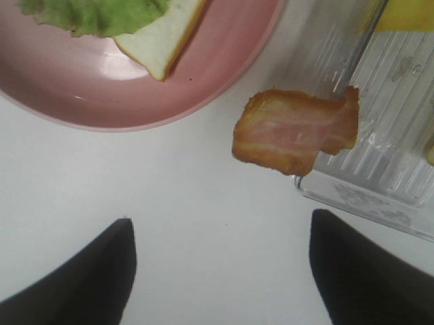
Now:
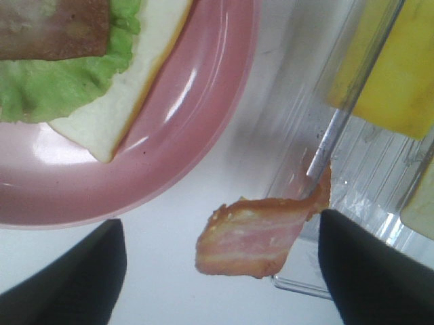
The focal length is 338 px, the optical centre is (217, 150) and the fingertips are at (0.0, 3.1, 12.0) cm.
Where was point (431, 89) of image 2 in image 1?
out of view
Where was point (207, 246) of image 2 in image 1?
[242, 133]
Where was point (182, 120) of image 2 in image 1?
[224, 50]
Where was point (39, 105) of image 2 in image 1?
[111, 23]
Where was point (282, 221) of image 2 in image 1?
[309, 117]
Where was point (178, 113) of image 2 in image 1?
[220, 44]
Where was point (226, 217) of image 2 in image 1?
[259, 105]
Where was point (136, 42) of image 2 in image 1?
out of view
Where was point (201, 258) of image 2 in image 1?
[237, 143]
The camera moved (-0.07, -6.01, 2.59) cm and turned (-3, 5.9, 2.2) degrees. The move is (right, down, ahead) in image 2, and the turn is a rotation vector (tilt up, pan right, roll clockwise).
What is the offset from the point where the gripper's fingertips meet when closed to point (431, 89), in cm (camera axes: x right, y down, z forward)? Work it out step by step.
Match in image 1: out of view, so can't triangulate
Depth by eye ≈ 12.5 cm
Right of the camera = (x - centre x) · depth / focal length = (431 - 217) · 12.5 / 338 = 7.9 cm
Down from the camera = (y - centre y) · depth / focal length = (89 - 150) · 12.5 / 338 = -2.3 cm
From the fingertips = (right, down, depth) - fingertips = (7.9, -2.3, 12.5) - (0.0, 3.1, 12.0) = (7.9, -5.4, 0.5) cm
Between the fingers? no
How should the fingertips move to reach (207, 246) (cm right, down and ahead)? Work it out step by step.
Match in image 1: (242, 133)
Lens distortion: small
Without the rotation = (242, 133) rotated by (3, -5.9, -2.2) degrees = (206, 115)
Shift in y = 115 - 246 = -131 px
Pixels from centre = 115 - 150 = -35 px
Depth = (focal length · move down - pixels from centre · move ahead) / shift = (338 · (-6.01) - (-35) · 2.59) / (-131) = (-2031.38 - (-90.65)) / (-131) = -1940.73 / (-131) = 14.8 cm
Right of the camera = (x - centre x) · depth / focal length = (207 - 217) · 14.8 / 338 = -0.4 cm
Down from the camera = (y - centre y) · depth / focal length = (246 - 150) · 14.8 / 338 = 4.2 cm
From the fingertips = (right, down, depth) - fingertips = (-0.4, 4.2, 14.8) - (0.0, 3.1, 12.0) = (-0.4, 1.1, 2.8) cm
Between the fingers? no
